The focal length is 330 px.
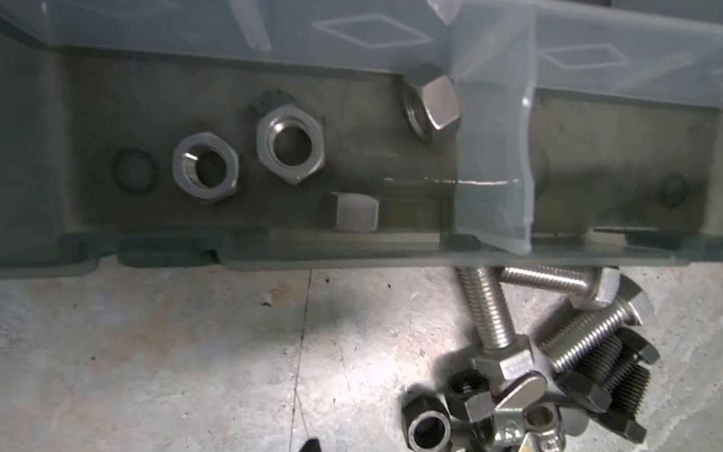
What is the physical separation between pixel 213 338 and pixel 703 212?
0.792 ft

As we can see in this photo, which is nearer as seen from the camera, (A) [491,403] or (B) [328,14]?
(B) [328,14]

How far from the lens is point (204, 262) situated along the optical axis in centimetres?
9.9

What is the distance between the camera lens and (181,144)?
0.124 m

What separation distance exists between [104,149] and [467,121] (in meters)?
0.132

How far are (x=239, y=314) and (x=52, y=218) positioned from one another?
6.8 centimetres

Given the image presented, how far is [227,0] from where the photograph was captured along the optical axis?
9.5 centimetres

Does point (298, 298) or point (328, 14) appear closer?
point (328, 14)

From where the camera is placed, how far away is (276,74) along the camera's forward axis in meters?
0.137

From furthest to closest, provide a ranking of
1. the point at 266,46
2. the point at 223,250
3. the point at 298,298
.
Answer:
the point at 298,298 > the point at 266,46 > the point at 223,250

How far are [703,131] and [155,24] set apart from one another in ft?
0.764

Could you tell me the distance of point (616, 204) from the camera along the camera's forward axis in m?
0.154

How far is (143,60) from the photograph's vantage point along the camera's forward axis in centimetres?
13.2

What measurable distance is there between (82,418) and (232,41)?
146 millimetres

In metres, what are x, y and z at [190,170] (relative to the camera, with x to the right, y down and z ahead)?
(-0.060, -0.017, 0.128)

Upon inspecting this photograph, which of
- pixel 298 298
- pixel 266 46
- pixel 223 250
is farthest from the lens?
pixel 298 298

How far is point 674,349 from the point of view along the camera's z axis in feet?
0.535

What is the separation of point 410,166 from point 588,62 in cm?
7.1

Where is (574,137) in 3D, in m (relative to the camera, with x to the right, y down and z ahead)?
(0.098, -0.037, 0.150)

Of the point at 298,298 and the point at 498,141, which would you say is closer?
the point at 498,141

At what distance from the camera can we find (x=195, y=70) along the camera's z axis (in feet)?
0.441

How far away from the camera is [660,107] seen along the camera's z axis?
0.501 feet

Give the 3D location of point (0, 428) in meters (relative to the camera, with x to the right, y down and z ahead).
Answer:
(-0.138, 0.073, 0.134)
